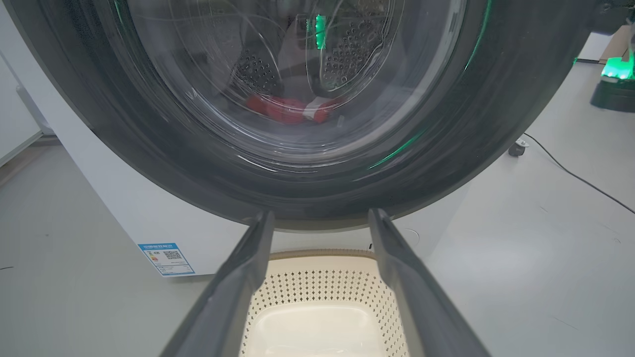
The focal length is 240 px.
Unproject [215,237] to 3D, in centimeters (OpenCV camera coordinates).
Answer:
(-17.6, 8.2, 40.6)

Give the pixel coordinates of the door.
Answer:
(149, 149)

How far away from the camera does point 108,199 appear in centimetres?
33.9

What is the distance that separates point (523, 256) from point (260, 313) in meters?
0.699

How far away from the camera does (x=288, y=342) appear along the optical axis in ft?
1.240

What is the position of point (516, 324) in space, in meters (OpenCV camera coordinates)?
(0.419, 0.289, 0.496)

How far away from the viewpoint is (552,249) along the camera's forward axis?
0.689 m

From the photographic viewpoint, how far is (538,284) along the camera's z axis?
1.920 feet

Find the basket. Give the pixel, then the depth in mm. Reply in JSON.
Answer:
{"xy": [322, 298], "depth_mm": 405}

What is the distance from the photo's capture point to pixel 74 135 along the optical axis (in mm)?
269

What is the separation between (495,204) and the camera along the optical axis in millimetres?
784

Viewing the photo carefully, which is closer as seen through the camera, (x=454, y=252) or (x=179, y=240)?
(x=179, y=240)

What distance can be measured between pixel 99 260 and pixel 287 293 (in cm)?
34.2

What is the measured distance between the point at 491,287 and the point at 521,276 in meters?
0.116

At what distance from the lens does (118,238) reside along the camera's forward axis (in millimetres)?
447

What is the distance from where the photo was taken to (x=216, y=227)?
15.31 inches

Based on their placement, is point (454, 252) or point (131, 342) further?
point (454, 252)

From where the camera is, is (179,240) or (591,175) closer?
(179,240)

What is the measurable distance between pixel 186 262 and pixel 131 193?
175 mm
